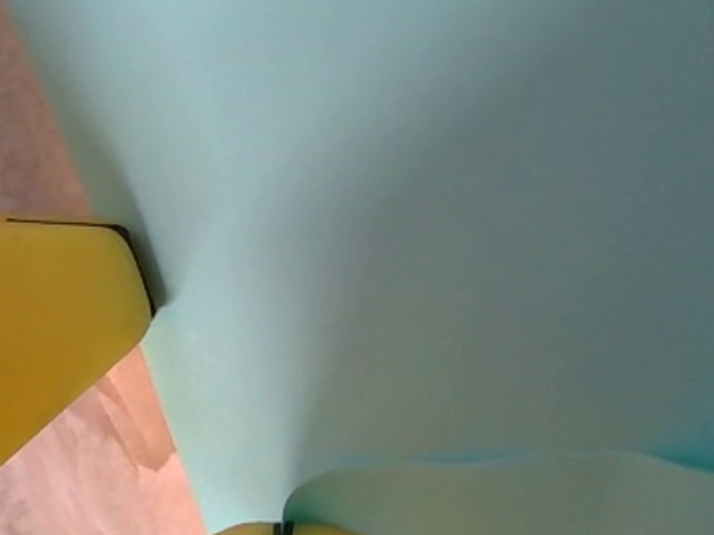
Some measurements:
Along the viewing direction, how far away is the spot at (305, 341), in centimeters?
8.4 cm or so.

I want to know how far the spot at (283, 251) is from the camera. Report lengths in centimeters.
Roughly 8.2 cm from the viewpoint.

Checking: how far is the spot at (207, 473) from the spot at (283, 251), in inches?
About 1.8 in, straight-line.

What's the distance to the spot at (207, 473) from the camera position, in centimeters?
The spot at (207, 473) sits about 11.1 cm away.

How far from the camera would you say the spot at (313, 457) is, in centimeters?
The spot at (313, 457) sits about 8.9 cm away.

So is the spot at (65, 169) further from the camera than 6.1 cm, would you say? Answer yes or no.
Yes

